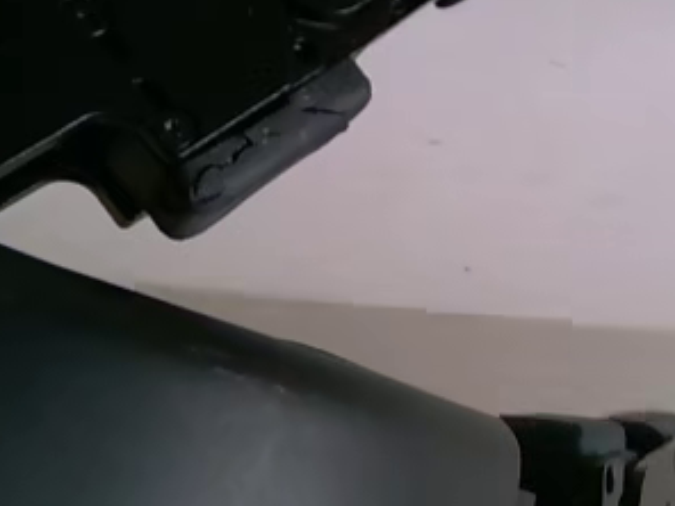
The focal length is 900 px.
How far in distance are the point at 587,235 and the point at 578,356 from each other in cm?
19.8

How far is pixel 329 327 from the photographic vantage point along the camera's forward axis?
0.726 metres

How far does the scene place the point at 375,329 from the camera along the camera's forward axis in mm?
716

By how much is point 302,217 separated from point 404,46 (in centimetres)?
19.6

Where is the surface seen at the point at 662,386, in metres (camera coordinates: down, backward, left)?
(0.106, -0.691, -0.257)

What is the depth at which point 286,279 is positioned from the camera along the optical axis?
2.190 feet

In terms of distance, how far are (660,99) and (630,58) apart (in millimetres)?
33

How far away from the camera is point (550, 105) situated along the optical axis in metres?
0.408

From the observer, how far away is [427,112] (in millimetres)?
430

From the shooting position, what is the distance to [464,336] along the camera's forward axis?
0.705m

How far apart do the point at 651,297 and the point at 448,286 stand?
0.140m

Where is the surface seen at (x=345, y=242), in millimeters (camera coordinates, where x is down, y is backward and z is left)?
(-7, -587, -6)

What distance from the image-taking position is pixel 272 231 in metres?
0.592

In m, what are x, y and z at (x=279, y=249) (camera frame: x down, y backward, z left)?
(-0.003, -0.619, 0.038)

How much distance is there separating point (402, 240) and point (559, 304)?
0.448 ft

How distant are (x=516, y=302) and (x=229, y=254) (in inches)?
8.09

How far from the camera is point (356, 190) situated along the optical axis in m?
0.517

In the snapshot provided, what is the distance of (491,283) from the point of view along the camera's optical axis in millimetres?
615
